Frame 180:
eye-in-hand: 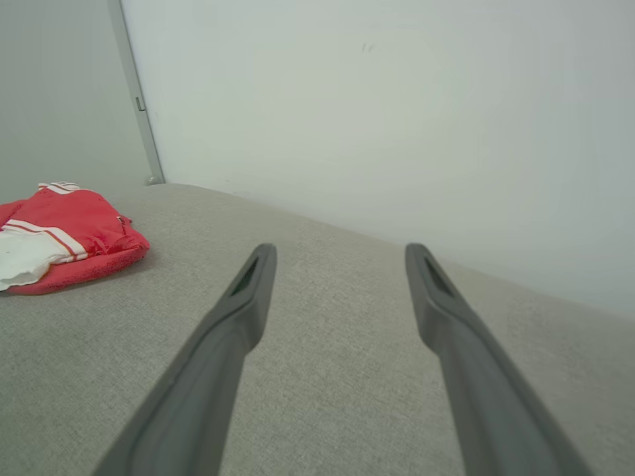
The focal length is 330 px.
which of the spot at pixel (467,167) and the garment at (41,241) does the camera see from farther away The spot at pixel (467,167) sits farther back.
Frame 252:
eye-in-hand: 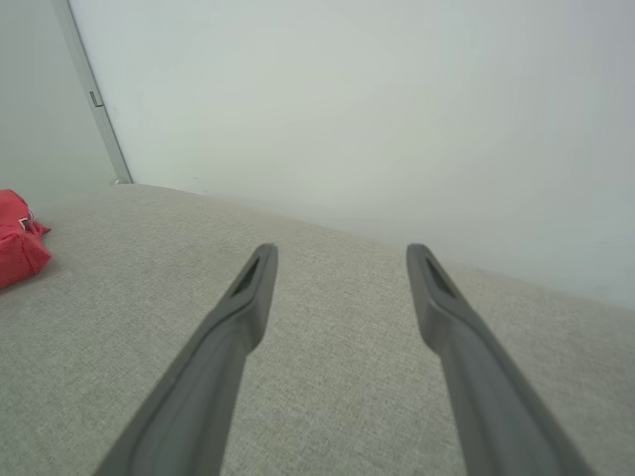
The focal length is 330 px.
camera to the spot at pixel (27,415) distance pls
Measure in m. About 0.193 m.
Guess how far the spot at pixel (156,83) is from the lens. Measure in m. Depth: 0.688 m.
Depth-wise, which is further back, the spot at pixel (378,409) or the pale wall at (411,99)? The pale wall at (411,99), I'd say.
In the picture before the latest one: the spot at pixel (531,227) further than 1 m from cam no
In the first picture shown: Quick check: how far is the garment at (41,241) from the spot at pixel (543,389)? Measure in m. Looks like 0.556 m.
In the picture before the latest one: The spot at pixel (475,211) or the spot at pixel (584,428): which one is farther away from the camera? Farther: the spot at pixel (475,211)
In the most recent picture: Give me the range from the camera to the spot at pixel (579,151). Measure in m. About 0.347 m from the camera.
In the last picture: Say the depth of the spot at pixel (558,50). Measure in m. Its depth is about 0.319 m.
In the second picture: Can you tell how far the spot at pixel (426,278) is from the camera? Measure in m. About 0.088 m.
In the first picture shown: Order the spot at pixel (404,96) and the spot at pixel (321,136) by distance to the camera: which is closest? Going with the spot at pixel (404,96).
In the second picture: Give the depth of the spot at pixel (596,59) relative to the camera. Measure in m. Looks like 0.304 m.
